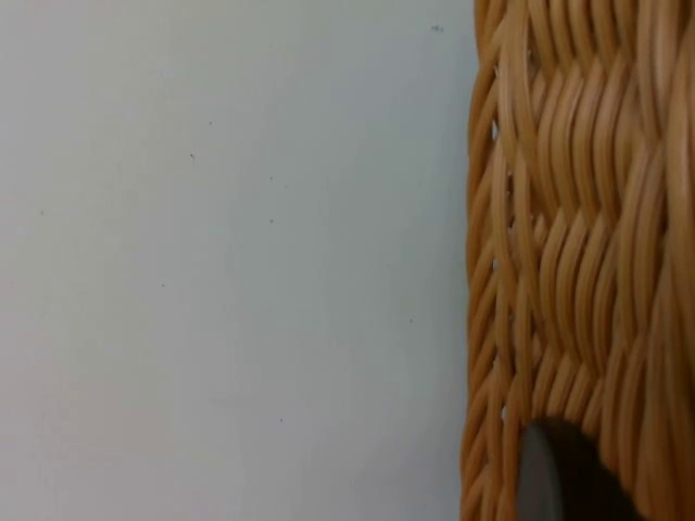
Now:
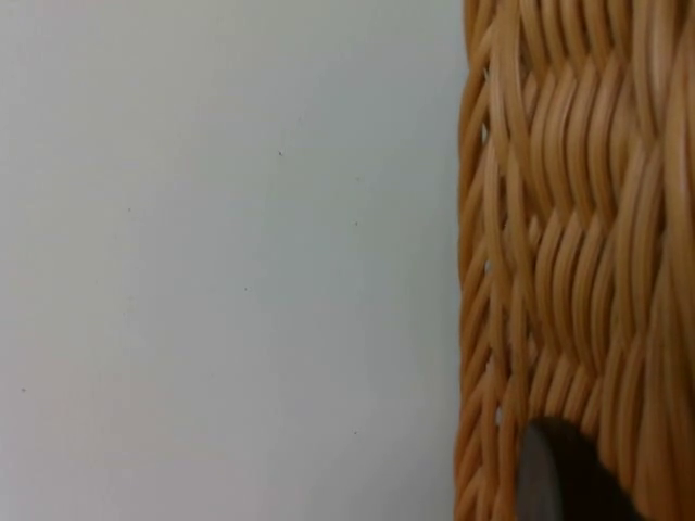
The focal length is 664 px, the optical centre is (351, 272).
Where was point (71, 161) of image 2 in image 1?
out of view
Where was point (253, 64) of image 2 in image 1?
[160, 74]
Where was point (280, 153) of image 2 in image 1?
[191, 157]
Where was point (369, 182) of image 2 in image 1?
[282, 182]
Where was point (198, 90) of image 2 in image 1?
[106, 100]
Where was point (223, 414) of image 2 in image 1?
[146, 408]
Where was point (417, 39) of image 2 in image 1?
[322, 46]
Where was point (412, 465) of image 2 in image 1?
[338, 450]
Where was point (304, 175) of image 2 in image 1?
[217, 177]
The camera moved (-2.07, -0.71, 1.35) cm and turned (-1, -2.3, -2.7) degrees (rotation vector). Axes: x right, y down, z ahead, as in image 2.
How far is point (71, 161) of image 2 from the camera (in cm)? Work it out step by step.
In image 1: out of view, so can't triangulate
Depth ~ 19.1 cm
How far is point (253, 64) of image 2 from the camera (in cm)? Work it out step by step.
In image 1: (160, 74)
Lens distortion: small
Corrected for the turn = (160, 74) rotated by (1, 2.3, 2.7) degrees = (197, 55)
Parallax in x = 197 - 253 = -56 px
Pixels from centre = 197 - 351 = -154 px
Depth = (focal length * move right - pixels from centre * move ahead) / parallax = (664 * (-2.07) - (-154) * 1.35) / (-56) = (-1374.48 - (-207.9)) / (-56) = -1166.58 / (-56) = 20.8 cm
